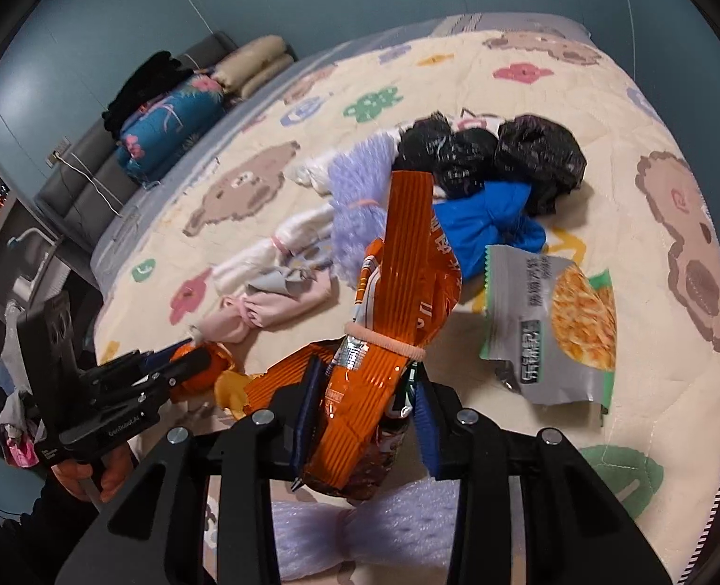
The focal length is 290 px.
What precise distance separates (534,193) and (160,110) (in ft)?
5.108

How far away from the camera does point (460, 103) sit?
0.274 m

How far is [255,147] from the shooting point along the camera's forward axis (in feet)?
1.591

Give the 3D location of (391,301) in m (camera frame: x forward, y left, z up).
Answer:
(0.094, -0.010, -0.003)

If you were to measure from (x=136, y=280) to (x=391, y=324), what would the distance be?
1.722 ft

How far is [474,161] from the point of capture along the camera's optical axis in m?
0.168

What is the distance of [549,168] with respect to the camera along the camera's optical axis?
5.10 inches

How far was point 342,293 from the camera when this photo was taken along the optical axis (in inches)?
8.02

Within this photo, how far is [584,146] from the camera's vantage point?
165mm

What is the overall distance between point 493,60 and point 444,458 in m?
0.491

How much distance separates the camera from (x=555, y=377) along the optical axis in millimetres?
79

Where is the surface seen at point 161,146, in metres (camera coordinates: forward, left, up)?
(1.011, 0.955, 0.690)

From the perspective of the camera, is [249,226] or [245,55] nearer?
[249,226]

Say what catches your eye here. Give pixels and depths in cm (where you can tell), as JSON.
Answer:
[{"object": "green-grey snack bag", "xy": [552, 322], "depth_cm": 9.1}, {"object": "orange snack wrapper", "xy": [401, 265], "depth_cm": 8.8}, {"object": "blue glove", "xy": [491, 218], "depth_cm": 14.6}, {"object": "purple foam net", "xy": [364, 529]}]

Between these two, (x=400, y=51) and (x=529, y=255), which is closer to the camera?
(x=529, y=255)

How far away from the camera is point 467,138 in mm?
174

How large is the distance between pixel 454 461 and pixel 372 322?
54mm

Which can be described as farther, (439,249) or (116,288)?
(116,288)
